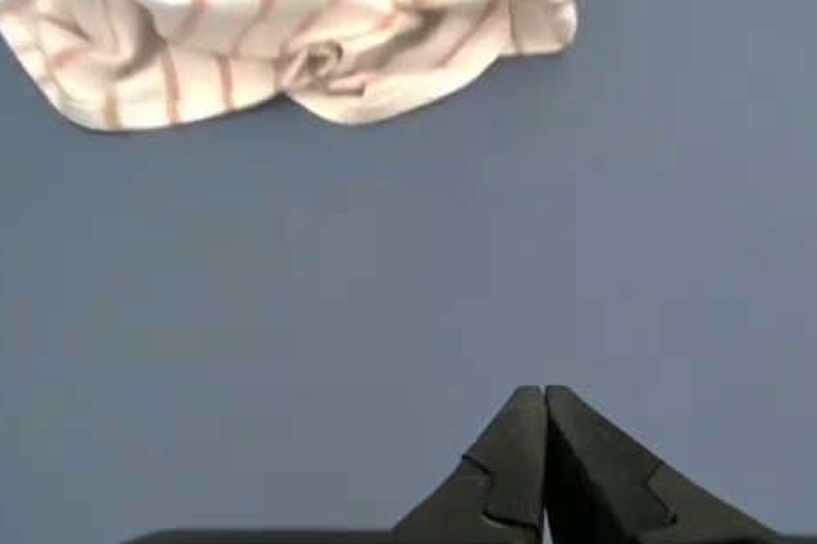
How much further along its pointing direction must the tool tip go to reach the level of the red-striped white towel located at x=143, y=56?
about 27.5 cm
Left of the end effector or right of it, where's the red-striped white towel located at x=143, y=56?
left
